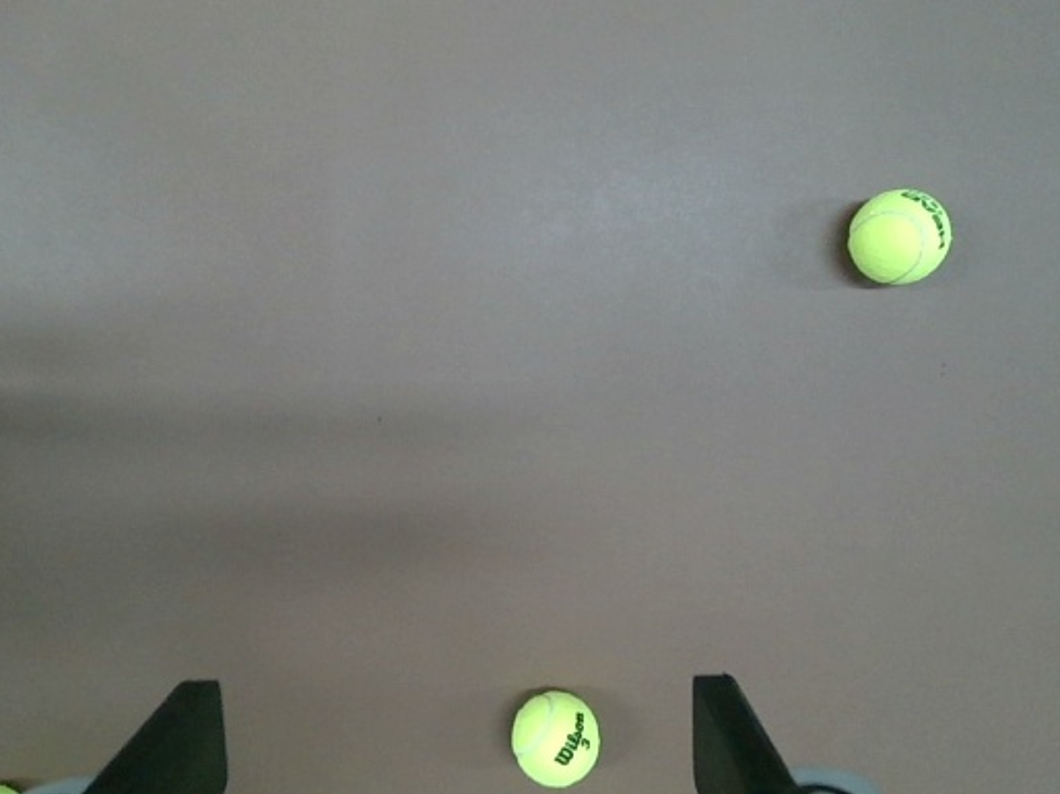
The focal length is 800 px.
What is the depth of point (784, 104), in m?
0.59
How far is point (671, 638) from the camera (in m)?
0.65
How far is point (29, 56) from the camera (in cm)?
57.4
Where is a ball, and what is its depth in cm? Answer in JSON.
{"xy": [900, 242], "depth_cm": 55.1}
